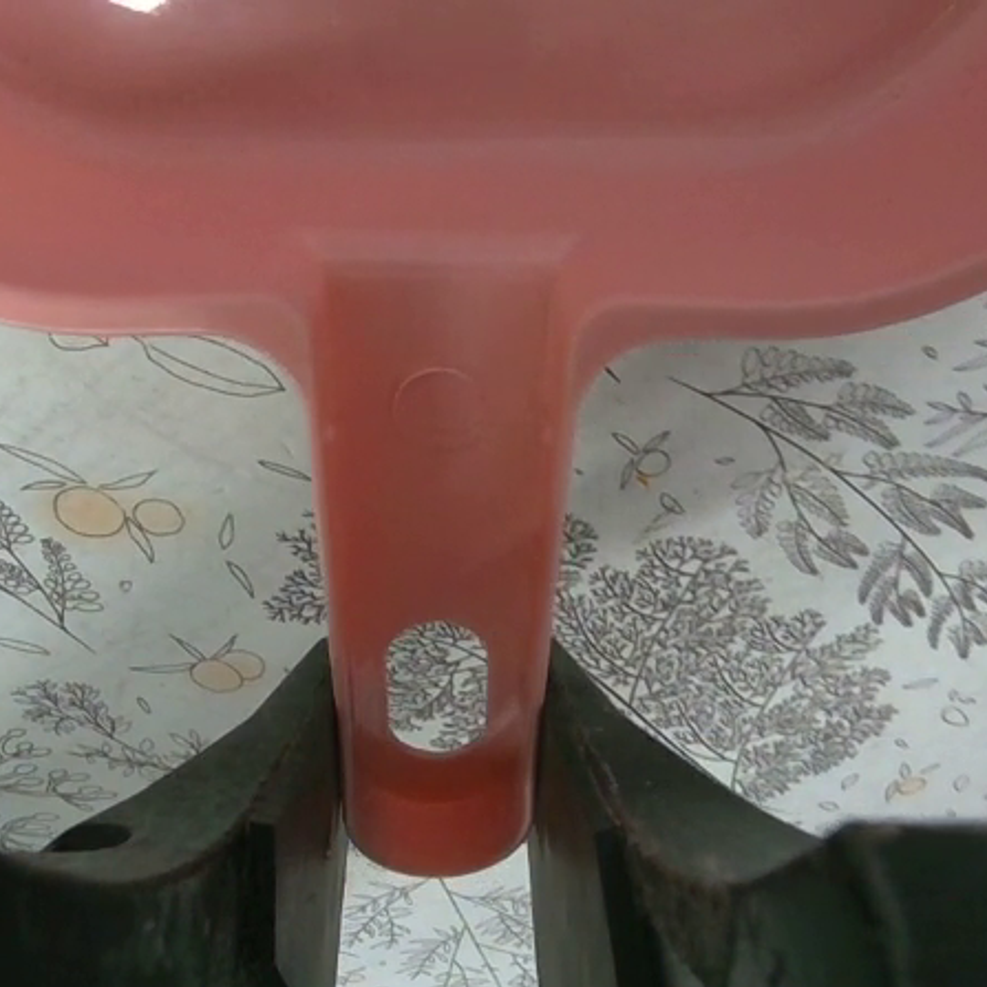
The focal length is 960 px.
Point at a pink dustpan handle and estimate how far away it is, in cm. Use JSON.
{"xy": [438, 343], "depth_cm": 9.2}
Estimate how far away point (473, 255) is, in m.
0.086
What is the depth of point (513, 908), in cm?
28.1
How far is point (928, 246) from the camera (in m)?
0.084
